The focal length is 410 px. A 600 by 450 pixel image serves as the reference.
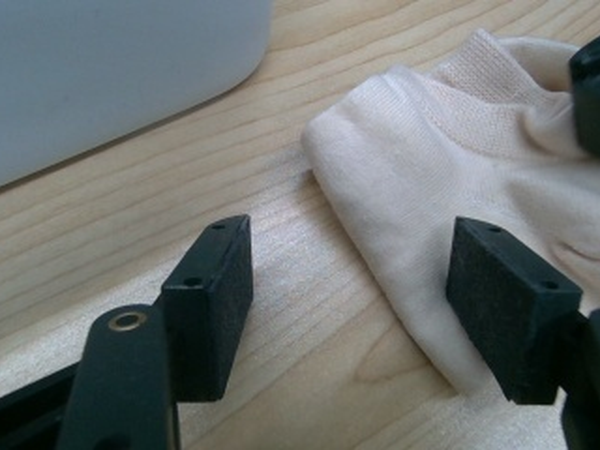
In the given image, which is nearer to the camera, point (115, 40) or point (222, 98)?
point (115, 40)

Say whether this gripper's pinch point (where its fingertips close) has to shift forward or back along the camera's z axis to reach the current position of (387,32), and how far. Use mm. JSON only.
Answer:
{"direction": "forward", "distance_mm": 51}

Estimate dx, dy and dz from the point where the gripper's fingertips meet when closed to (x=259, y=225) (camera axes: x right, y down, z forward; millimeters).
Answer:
(-25, -7, 5)

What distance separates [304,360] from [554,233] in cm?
6.8

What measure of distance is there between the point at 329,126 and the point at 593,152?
2.57 inches

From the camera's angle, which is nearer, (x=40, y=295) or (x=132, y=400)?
(x=132, y=400)

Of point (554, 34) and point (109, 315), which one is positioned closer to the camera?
point (109, 315)

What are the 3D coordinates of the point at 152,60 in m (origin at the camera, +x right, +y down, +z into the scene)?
(-0.039, -0.044, 0.110)

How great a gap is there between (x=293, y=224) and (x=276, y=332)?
3.2 centimetres

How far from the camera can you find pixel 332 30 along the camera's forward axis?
162mm

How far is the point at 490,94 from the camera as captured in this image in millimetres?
112

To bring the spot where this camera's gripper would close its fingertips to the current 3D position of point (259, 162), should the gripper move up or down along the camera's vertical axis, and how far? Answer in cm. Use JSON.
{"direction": "up", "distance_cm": 2.7}

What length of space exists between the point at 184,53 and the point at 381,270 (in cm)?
8.1

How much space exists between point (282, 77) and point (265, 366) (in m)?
0.100

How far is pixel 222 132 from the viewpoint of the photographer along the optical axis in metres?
0.134

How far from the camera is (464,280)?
8.5cm

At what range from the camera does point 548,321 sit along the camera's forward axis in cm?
6.3

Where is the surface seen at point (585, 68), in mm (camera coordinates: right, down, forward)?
(70, -38, 97)

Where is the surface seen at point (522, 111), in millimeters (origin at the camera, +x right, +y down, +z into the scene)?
(59, -30, 106)

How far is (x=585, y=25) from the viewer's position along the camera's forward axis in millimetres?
177

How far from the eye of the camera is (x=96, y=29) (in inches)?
3.72

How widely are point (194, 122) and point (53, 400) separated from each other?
0.307 feet

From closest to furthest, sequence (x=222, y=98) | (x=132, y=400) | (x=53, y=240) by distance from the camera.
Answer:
(x=132, y=400) → (x=53, y=240) → (x=222, y=98)

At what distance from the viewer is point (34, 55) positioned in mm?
91

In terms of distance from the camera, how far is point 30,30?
0.285 feet

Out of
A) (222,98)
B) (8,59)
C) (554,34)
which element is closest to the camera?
(8,59)

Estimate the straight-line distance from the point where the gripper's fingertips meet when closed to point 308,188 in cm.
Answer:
2.5
